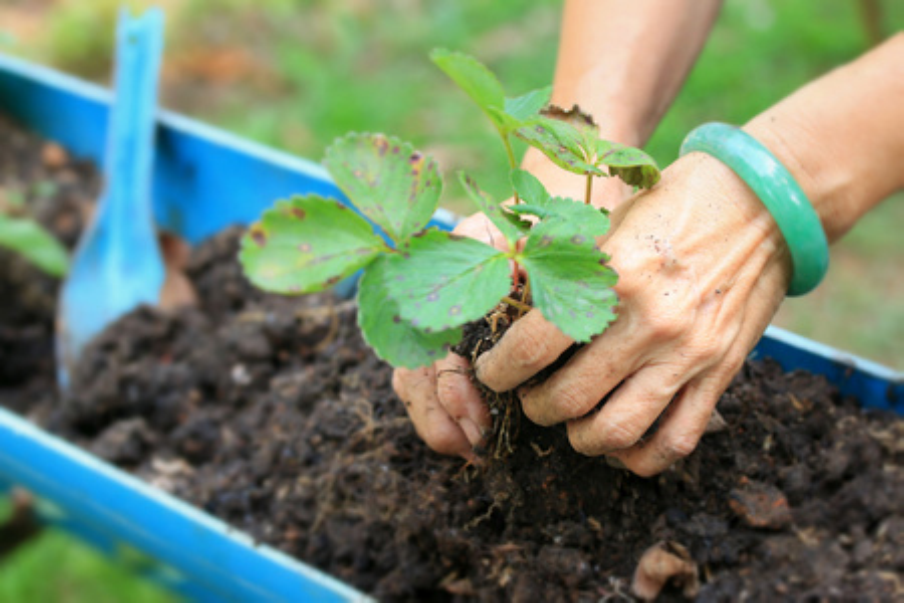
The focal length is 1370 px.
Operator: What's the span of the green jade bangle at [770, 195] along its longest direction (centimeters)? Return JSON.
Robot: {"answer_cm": 6.8}
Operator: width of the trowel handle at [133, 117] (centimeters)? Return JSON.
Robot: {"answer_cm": 2.6}
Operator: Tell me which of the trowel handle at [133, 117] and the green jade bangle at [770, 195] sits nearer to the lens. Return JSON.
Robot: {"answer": "green jade bangle"}
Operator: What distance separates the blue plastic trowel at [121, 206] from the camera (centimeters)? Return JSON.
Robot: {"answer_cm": 81.2}
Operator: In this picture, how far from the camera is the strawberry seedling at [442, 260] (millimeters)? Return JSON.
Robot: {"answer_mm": 456}
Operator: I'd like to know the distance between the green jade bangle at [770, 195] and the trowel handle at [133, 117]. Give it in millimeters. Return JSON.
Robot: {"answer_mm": 439}
